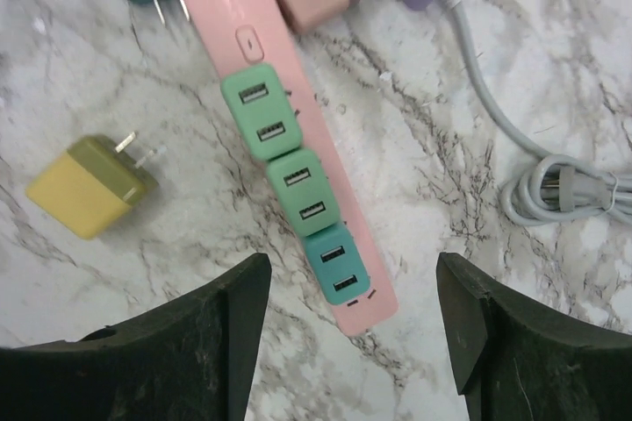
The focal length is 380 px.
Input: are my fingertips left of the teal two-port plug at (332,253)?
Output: no
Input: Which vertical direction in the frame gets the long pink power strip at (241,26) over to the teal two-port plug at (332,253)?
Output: down
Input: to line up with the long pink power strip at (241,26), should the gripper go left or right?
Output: left
